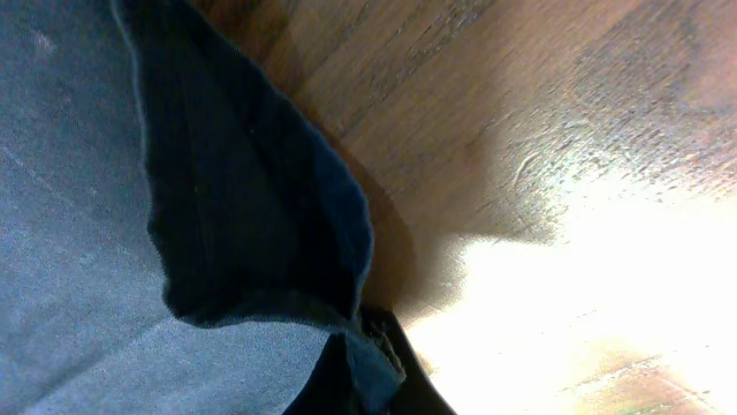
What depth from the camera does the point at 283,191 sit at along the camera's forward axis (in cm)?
8.2

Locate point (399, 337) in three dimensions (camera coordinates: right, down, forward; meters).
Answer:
(0.007, 0.028, 0.079)

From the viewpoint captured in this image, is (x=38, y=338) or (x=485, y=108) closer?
(x=485, y=108)

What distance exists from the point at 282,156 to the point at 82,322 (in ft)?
0.302

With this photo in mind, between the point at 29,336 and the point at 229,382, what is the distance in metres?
0.069

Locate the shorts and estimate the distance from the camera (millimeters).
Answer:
(230,208), 86 millimeters

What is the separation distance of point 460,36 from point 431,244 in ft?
0.141

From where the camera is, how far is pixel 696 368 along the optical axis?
0.293ft

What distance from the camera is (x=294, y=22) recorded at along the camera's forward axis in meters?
0.066

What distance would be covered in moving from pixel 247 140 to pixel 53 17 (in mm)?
41

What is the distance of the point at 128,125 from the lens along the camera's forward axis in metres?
0.079

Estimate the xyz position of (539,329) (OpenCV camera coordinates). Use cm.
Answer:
(4.3, 3.0, 9.1)

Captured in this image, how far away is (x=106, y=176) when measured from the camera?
0.285ft

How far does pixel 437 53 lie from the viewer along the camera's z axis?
0.213ft

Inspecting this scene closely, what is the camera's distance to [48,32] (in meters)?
0.072

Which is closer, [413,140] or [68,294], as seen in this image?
[413,140]

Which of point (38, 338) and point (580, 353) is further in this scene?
point (38, 338)

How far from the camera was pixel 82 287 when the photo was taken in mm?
107
